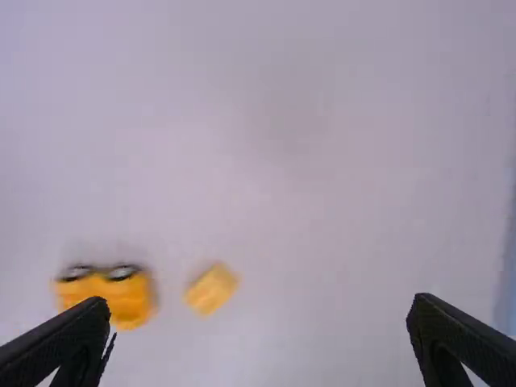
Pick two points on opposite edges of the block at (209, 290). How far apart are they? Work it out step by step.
Physical size ≈ 5.4 cm
Edge pixels: (192, 308), (231, 269)
Apparent size = √((231 - 192)² + (308 - 269)²) = 55 px
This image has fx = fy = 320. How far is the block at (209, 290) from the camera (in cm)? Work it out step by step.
Depth = focal length × physical size / apparent size = 320 × 5.4 / 55 = 31.4 cm
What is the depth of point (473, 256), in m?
0.300
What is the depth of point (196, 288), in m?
0.310
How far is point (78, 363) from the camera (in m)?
0.082
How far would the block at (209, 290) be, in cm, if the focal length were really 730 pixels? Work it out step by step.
Depth = focal length × physical size / apparent size = 730 × 5.4 / 55 = 71.7 cm
